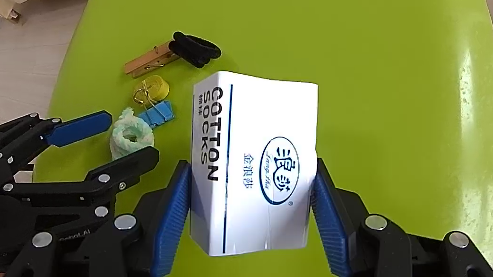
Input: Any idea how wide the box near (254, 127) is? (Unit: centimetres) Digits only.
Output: 5
